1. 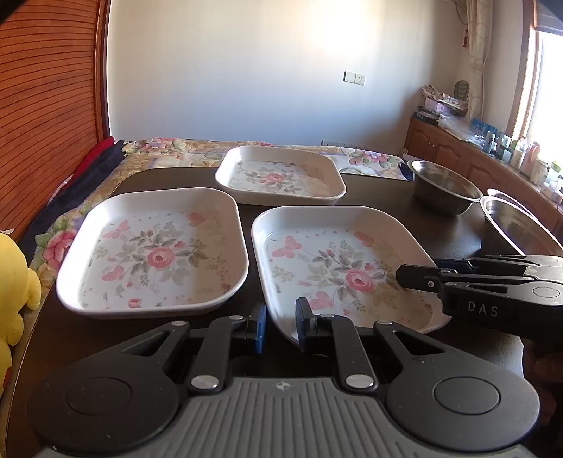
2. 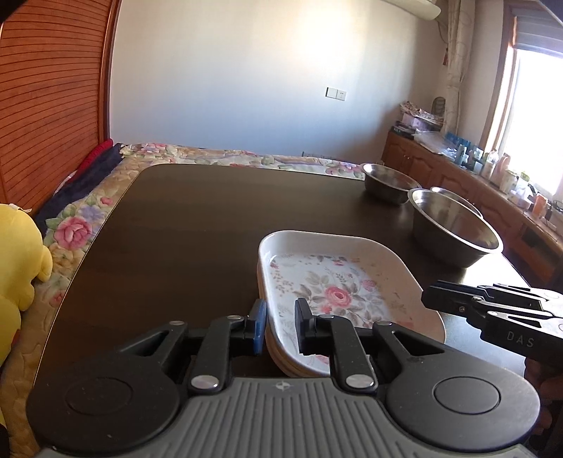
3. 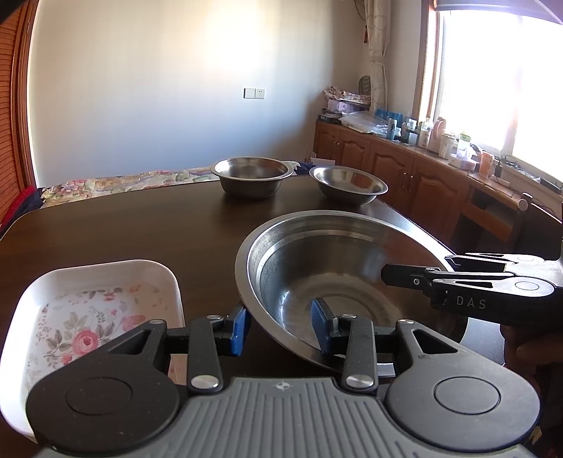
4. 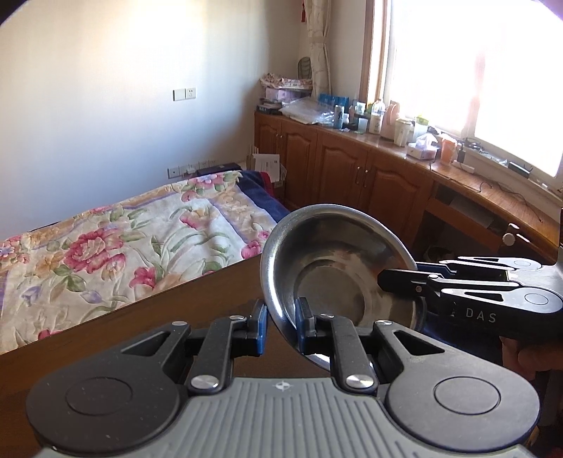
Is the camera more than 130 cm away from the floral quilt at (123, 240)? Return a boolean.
false
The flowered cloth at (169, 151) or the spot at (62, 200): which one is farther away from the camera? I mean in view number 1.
the flowered cloth at (169, 151)
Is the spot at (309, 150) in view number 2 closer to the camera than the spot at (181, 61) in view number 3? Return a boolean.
false
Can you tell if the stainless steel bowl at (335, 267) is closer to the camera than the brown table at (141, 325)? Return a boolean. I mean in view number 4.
true
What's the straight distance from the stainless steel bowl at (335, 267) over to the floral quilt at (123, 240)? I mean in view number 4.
roughly 92.1 cm
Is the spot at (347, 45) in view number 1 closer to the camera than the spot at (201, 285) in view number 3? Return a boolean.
false
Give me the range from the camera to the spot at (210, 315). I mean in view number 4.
roughly 32.2 cm
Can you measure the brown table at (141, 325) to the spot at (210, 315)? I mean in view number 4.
roughly 9.6 cm
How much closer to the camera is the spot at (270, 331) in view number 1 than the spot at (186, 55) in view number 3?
132.1 cm
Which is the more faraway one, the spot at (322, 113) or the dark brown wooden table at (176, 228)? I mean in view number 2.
the spot at (322, 113)
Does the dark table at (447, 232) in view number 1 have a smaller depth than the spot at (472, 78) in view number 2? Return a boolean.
true
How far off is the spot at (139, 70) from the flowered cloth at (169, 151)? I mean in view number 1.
roughly 111.2 cm
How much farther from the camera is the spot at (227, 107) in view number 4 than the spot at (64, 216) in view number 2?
128.4 cm
